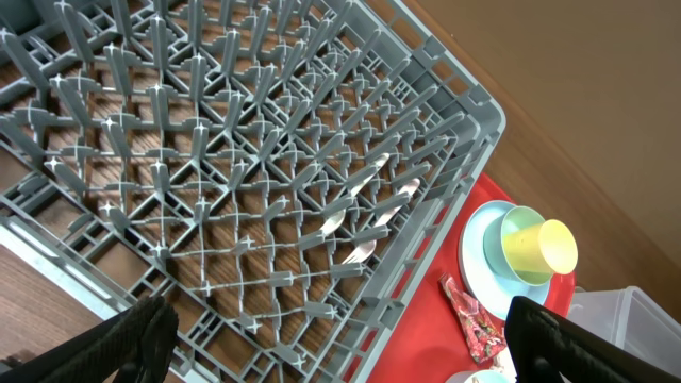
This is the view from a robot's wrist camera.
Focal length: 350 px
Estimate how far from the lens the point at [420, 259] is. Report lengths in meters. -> Somewhere near 0.383 meters.
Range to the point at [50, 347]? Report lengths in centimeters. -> About 30.4 centimeters from the camera.
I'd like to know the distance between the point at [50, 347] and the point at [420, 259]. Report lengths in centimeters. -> It comes to 36.1 centimeters.
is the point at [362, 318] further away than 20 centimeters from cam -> Yes.
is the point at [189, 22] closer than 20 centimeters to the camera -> No.
